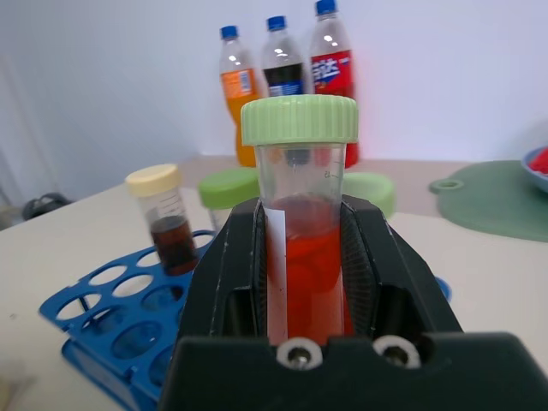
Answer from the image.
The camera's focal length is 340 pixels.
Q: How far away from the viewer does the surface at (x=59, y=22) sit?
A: 918 mm.
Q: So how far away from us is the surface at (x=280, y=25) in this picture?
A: 543 mm.
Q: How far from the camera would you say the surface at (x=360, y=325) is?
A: 73 mm.
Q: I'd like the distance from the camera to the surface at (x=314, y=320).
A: 97 mm.
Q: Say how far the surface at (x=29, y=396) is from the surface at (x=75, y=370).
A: 29 mm.
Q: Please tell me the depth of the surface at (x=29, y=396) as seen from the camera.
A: 225 mm.
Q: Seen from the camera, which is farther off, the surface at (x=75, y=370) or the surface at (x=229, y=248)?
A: The surface at (x=75, y=370).
